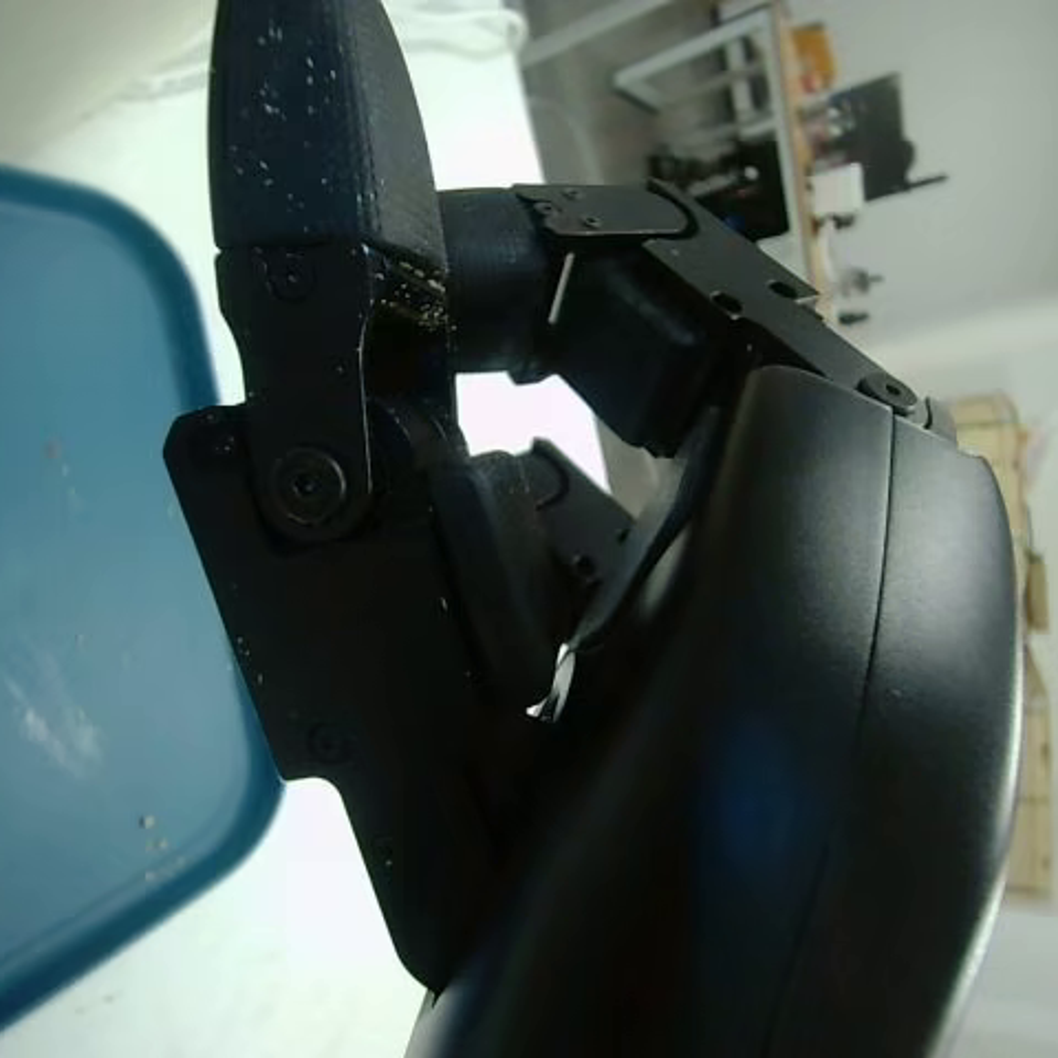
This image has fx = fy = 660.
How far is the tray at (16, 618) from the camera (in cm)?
20.9
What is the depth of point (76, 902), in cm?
20.8
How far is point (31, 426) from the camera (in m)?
0.204
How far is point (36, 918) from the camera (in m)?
0.197
